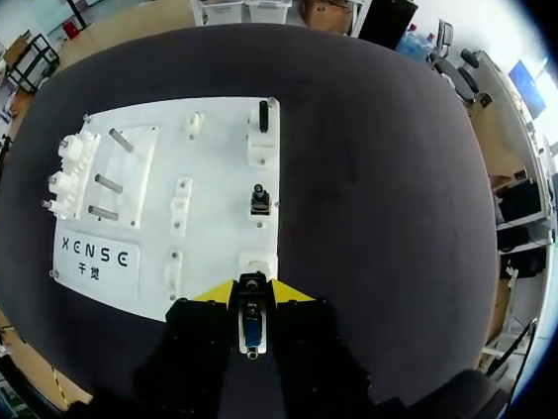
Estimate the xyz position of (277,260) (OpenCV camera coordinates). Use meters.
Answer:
(-0.001, 0.048, 0.195)

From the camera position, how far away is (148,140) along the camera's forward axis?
0.19 metres

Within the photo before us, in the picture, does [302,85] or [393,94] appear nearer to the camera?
[302,85]

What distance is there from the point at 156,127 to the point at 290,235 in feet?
0.63

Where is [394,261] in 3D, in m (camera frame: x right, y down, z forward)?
(0.132, 0.060, 0.208)

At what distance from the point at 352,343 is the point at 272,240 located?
0.15 metres

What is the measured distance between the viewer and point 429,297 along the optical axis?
0.20 metres

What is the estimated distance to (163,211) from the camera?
186mm

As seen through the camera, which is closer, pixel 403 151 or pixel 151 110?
pixel 151 110

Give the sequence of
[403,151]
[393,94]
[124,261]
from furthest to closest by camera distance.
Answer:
[393,94] → [403,151] → [124,261]

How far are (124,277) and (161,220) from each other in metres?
0.08

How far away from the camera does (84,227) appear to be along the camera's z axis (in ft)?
0.55

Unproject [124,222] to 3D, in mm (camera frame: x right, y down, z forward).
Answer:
(-158, 14, 172)

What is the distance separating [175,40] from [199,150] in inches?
10.68

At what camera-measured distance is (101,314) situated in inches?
6.08

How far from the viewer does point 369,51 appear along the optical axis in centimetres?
29.0

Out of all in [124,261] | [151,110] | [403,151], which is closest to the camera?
[124,261]

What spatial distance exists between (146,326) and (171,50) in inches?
16.17

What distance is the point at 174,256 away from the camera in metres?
0.18

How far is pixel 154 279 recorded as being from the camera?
0.561ft

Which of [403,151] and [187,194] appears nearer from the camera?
[187,194]

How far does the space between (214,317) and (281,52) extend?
1.122ft

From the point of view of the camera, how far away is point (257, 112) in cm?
19.6
